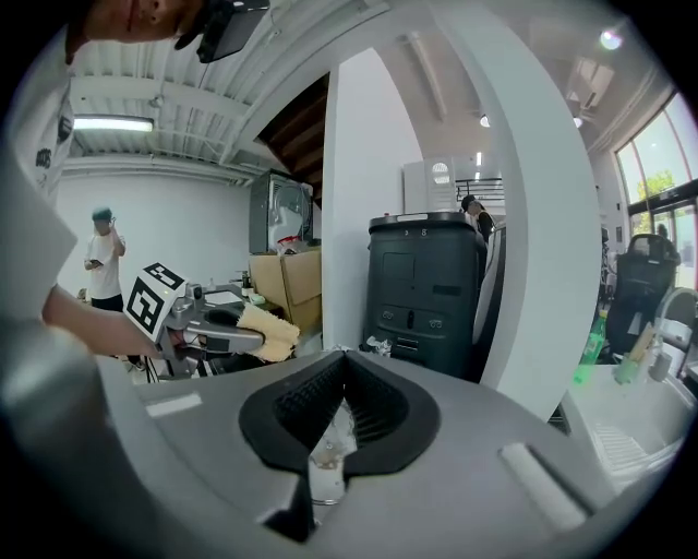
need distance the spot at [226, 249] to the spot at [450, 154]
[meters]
Approximately 6.115 m.
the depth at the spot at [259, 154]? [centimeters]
Approximately 194.1 cm.
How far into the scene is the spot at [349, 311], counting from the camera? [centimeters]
Approximately 101.6 cm.
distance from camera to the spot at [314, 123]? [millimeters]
Approximately 1484 mm.
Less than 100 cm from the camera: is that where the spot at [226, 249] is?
Nope.
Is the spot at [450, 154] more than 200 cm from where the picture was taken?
Yep.
